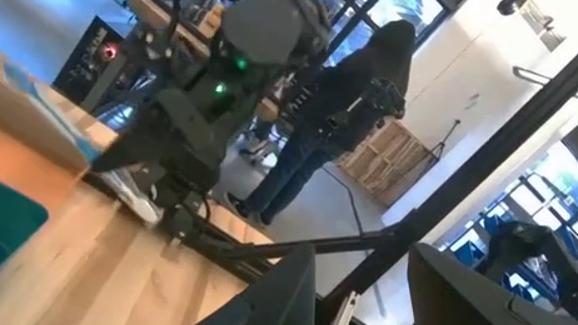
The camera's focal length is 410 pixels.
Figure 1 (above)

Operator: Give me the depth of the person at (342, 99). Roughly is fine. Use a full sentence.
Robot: The distance from the camera to the person at (342, 99) comes out to 207 cm.
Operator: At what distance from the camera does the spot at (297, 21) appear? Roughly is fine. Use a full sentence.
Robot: The camera depth at the spot at (297, 21) is 36 cm.
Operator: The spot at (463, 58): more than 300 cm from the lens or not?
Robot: Yes
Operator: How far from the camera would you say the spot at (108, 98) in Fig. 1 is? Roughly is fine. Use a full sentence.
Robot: From where the picture was taken, the spot at (108, 98) in Fig. 1 is about 214 cm away.
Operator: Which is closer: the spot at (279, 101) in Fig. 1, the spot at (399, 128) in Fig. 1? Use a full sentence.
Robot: In the depth comparison of the spot at (279, 101) in Fig. 1 and the spot at (399, 128) in Fig. 1, the closer one is the spot at (279, 101) in Fig. 1.
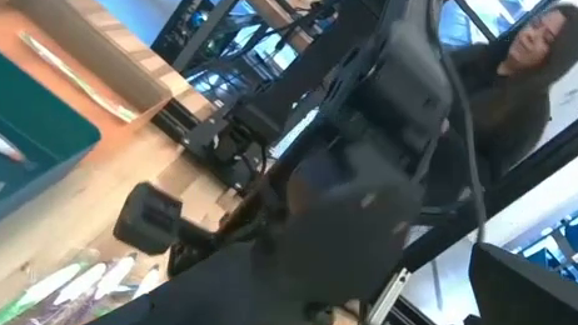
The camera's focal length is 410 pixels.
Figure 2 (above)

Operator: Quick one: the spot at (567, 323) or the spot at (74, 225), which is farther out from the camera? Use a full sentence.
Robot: Between the spot at (74, 225) and the spot at (567, 323), the one lying at greater depth is the spot at (74, 225).
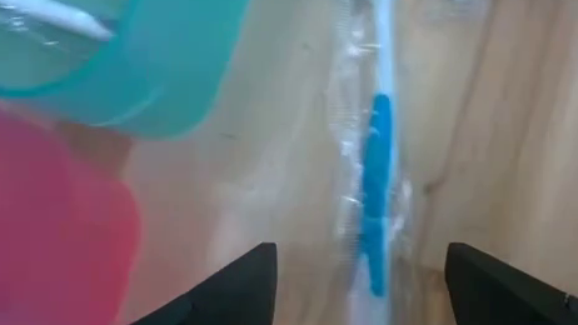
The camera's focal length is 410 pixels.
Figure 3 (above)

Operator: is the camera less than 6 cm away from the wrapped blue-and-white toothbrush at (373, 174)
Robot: No
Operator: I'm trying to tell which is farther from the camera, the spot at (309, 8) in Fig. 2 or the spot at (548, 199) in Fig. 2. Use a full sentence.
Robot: Comparing how far the spot at (309, 8) in Fig. 2 and the spot at (548, 199) in Fig. 2 are from the camera, the farther is the spot at (548, 199) in Fig. 2.
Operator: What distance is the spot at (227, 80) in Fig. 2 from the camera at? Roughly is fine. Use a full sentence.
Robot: The camera sees the spot at (227, 80) in Fig. 2 at a depth of 265 cm.
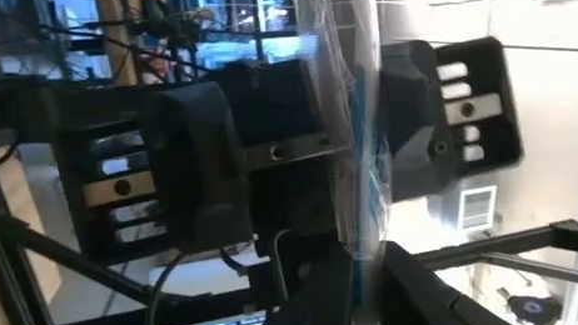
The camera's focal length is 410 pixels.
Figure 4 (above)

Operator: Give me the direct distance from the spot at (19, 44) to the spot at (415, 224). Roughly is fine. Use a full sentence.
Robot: The spot at (415, 224) lies at a distance from the spot at (19, 44) of about 312 cm.
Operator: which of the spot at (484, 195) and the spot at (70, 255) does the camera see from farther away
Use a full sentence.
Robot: Checking the spot at (484, 195) against the spot at (70, 255), the farther from the camera turns out to be the spot at (484, 195).
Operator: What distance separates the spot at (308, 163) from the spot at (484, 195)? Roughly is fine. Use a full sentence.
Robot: Measured point to point, the spot at (308, 163) and the spot at (484, 195) are 312 cm apart.
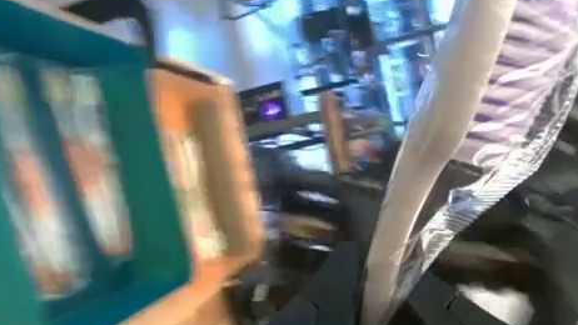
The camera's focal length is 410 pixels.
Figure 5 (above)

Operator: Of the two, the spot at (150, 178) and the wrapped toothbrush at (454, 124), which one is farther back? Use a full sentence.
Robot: Between the spot at (150, 178) and the wrapped toothbrush at (454, 124), the greater distance from the camera belongs to the spot at (150, 178).
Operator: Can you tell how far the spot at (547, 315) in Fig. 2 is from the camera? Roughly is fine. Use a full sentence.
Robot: The camera is separated from the spot at (547, 315) in Fig. 2 by 7 cm.
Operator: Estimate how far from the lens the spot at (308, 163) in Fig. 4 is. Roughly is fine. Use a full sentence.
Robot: The spot at (308, 163) in Fig. 4 is at a depth of 17 cm.
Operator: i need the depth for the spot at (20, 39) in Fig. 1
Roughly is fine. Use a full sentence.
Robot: The spot at (20, 39) in Fig. 1 is at a depth of 269 cm.
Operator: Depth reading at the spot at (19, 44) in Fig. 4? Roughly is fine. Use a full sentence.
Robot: The camera is separated from the spot at (19, 44) in Fig. 4 by 242 cm.
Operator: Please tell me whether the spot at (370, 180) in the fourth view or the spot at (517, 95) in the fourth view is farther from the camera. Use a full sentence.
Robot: Between the spot at (370, 180) in the fourth view and the spot at (517, 95) in the fourth view, the more distant from the lens is the spot at (517, 95) in the fourth view.
